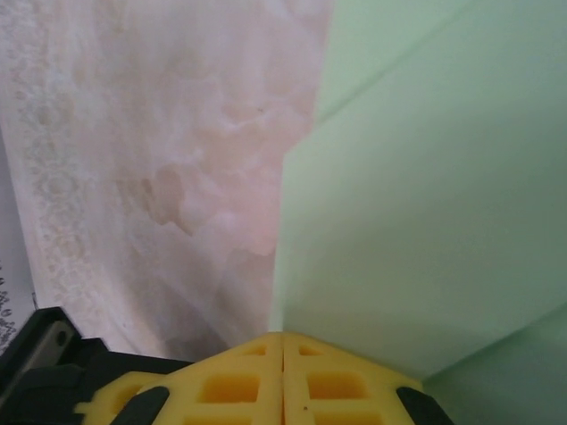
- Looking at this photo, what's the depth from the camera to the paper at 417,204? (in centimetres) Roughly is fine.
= 7
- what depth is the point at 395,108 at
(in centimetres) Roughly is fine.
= 7
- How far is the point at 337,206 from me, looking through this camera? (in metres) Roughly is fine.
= 0.08
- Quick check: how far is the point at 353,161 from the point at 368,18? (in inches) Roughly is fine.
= 1
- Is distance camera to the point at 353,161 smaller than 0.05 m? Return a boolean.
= False
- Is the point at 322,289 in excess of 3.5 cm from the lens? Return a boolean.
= True
